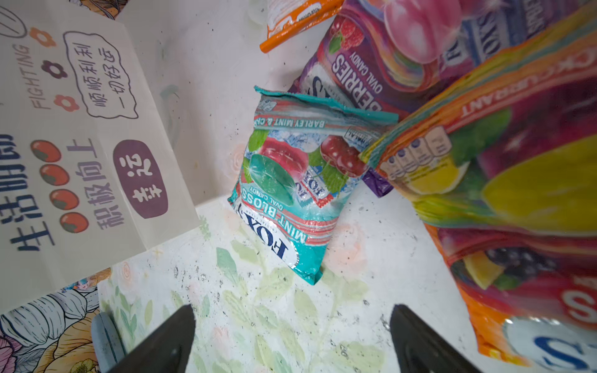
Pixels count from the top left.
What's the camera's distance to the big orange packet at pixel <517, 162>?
About 7.5 centimetres.

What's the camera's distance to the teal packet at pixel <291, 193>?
About 17.0 centimetres.

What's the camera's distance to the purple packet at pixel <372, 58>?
About 13.7 centimetres.

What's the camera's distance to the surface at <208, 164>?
About 28.6 centimetres.

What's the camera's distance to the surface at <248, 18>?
About 23.8 centimetres.

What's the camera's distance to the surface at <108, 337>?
About 45.2 centimetres.

